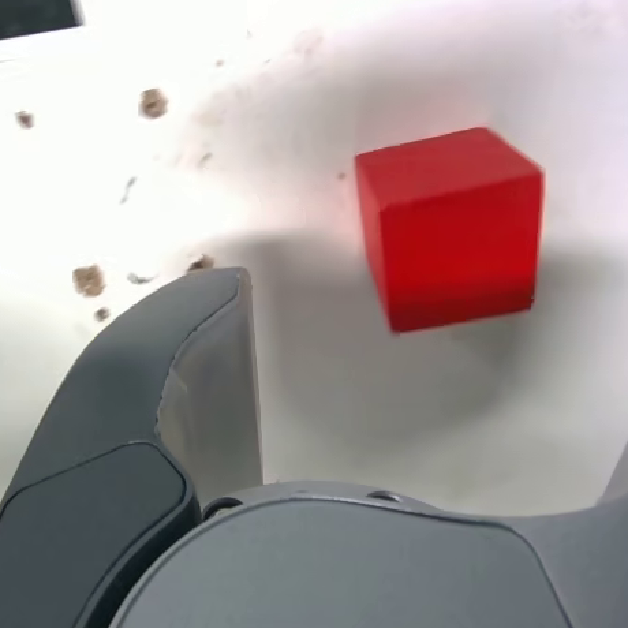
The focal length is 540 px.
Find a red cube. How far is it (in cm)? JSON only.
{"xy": [452, 201], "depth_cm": 12.9}
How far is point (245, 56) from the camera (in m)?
0.146
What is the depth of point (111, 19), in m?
0.141
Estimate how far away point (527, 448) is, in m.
0.231
